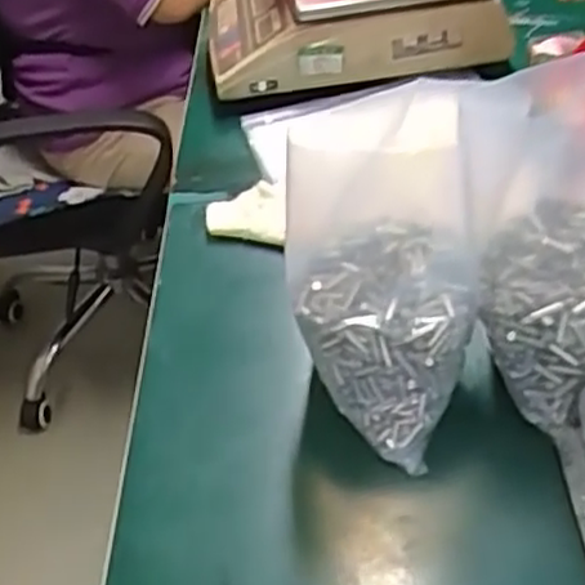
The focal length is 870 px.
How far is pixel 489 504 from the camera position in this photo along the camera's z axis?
1.818ft

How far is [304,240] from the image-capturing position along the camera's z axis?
0.606 meters

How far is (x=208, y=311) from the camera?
72.3 cm

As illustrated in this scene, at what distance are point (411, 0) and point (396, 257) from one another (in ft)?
1.310

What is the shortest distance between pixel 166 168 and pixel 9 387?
0.630 m

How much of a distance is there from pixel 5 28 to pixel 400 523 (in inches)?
44.44

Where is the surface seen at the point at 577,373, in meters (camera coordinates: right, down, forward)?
(0.177, 0.050, 0.544)

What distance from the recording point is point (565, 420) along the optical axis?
1.846ft

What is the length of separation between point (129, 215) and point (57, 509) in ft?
1.976

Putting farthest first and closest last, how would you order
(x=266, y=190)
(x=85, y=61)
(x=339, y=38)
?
(x=85, y=61) → (x=339, y=38) → (x=266, y=190)

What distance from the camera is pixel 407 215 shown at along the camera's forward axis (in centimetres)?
60.8

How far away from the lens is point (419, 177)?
0.570 m

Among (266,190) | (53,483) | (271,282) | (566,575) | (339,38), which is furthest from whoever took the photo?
(53,483)

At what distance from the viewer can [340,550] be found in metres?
0.539

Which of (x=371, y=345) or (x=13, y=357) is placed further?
(x=13, y=357)

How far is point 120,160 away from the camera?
1.354 metres

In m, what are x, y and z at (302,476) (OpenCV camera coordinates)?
(0.006, 0.120, 0.577)

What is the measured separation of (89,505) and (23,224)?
58.7 centimetres

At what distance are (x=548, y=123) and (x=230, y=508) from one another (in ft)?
1.032

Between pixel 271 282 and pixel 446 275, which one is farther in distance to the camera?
pixel 271 282

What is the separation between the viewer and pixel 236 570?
534 mm

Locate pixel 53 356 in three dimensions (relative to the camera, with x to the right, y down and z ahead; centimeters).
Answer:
(-46.5, 12.4, 170.3)
